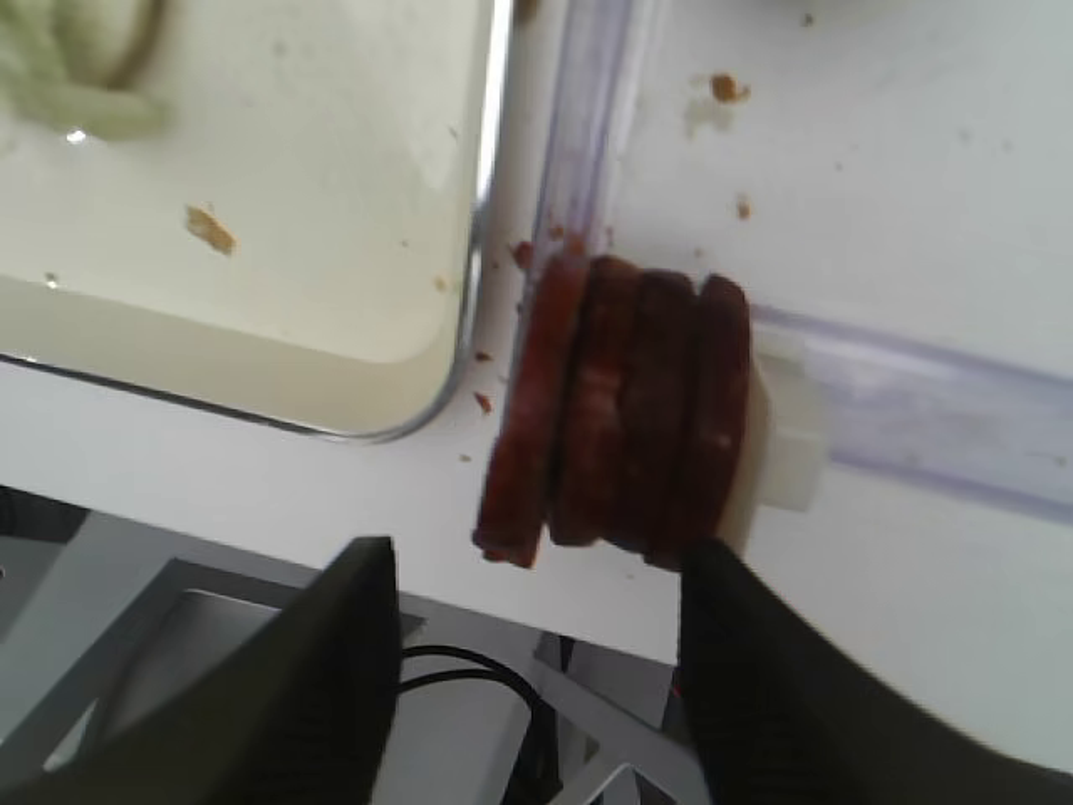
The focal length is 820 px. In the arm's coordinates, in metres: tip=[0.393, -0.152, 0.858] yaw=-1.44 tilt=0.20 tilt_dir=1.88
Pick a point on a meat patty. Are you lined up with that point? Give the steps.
Meat patty: at (590, 431)
Where the gripper would land: (575, 484)
Offset right in the picture ≈ 0.002 m
Offset up in the picture ≈ 0.011 m
Picture right, in the arm's axes = (cos(yaw), sin(yaw)) = (cos(-1.44), sin(-1.44)) = (0.130, -0.991)
Picture up, in the arm's axes = (-sin(yaw), cos(yaw)) = (0.991, 0.130)
Move = offset right × picture right + offset up × picture up = 0.002 × (0.130, -0.991) + 0.011 × (0.991, 0.130) = (0.011, -0.001) m
New position = tip + move = (0.393, -0.152) + (0.011, -0.001) = (0.404, -0.153) m
Length of the move = √(0.011² + (-0.001)²) = 0.011 m
Lined up (within 0.02 m)? 0.011 < 0.02, so yes
